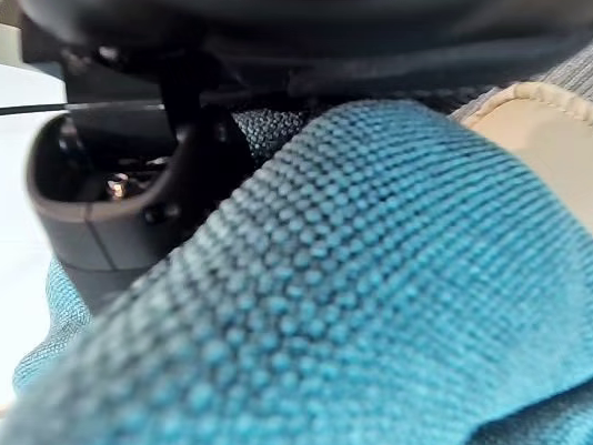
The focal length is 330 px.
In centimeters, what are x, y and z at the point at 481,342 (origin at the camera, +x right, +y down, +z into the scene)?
(2.9, 1.9, 5.1)

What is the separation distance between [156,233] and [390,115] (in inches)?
1.68

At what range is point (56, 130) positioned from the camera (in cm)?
6.1

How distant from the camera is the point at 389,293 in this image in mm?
46

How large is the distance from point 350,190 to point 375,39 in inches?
0.88

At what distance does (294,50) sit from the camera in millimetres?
50

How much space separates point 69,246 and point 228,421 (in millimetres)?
39

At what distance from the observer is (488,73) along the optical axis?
0.054 meters

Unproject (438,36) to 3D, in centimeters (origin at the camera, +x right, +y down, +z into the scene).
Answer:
(2.1, -2.7, 4.7)

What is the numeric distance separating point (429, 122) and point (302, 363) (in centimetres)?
4.4

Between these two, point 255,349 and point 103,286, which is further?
point 103,286

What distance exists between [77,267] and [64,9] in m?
0.039

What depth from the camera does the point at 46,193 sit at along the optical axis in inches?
2.16

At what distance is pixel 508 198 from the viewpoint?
5.6cm

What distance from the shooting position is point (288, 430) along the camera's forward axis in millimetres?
39

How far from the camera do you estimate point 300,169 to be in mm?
50

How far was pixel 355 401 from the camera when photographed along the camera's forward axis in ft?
0.141

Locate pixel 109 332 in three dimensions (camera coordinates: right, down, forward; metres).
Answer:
(-0.022, 0.013, 0.042)

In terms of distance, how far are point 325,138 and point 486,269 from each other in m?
0.033

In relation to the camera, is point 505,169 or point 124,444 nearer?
point 124,444
